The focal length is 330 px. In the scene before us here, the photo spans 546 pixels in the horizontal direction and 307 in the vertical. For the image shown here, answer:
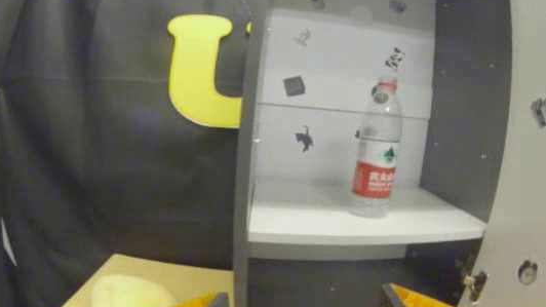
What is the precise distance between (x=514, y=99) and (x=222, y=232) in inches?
28.79

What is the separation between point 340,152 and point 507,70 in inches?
14.87

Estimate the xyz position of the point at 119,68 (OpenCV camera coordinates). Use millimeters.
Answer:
(-405, -242, 763)

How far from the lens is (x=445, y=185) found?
54.6 centimetres

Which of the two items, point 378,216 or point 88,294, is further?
point 88,294

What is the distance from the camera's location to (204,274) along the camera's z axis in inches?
31.48

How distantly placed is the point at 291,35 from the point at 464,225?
50.9cm

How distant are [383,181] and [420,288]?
11.24 inches

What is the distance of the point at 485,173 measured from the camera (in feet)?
1.394

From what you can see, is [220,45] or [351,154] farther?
[220,45]

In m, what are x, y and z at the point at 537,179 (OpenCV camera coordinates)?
(0.317, 0.043, 0.302)

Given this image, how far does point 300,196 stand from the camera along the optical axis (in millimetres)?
550

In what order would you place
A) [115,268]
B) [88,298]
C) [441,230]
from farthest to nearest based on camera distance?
[115,268], [88,298], [441,230]

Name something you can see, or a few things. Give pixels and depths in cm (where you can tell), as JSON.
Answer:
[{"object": "tall grey cabinet", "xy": [264, 96]}, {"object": "white shelf", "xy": [358, 224], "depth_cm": 43.2}]

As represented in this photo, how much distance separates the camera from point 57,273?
836 millimetres

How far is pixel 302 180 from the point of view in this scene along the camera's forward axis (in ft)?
2.208

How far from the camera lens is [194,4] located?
2.594ft

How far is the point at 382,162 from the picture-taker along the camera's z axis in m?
0.456
